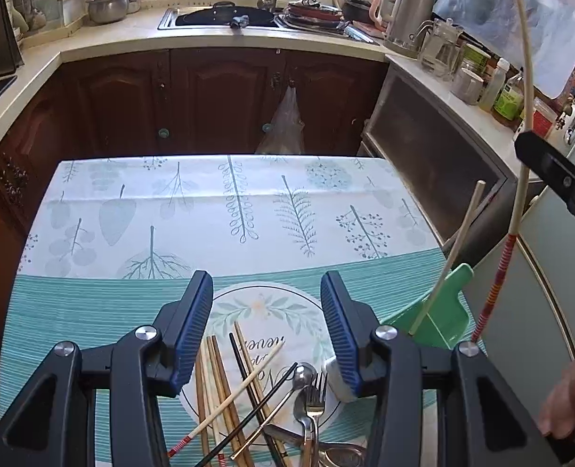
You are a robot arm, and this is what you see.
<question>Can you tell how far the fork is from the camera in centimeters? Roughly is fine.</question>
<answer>~29 centimeters</answer>
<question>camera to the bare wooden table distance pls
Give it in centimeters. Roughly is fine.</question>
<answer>bare wooden table not found</answer>
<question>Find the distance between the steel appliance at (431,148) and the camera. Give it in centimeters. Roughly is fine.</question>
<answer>~75 centimeters</answer>
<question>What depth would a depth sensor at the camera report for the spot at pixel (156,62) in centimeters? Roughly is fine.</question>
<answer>~66 centimeters</answer>
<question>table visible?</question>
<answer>yes</answer>
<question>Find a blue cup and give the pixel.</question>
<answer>no blue cup in this image</answer>
